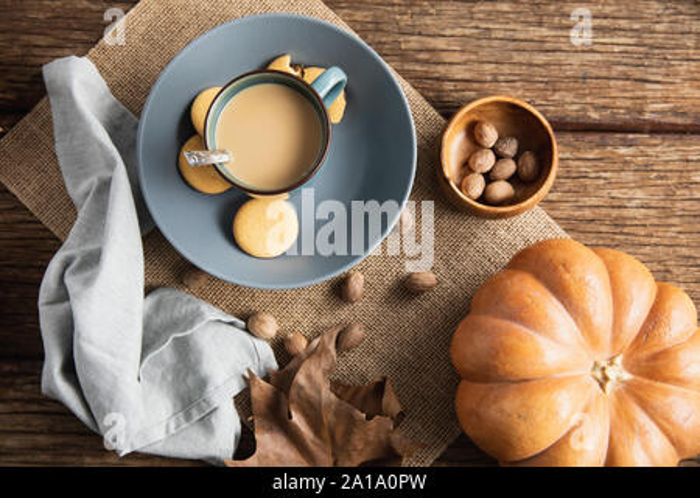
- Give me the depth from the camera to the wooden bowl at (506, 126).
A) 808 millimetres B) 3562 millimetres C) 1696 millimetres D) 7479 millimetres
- A)
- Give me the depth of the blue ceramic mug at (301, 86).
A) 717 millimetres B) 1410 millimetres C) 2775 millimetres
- A)
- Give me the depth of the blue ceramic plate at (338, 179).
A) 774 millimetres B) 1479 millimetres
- A)
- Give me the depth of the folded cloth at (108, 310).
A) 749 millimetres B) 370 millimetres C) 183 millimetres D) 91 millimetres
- A)
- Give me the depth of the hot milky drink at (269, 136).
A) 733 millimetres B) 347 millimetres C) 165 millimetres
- A)
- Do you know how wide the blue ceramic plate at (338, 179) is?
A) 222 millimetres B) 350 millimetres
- A)
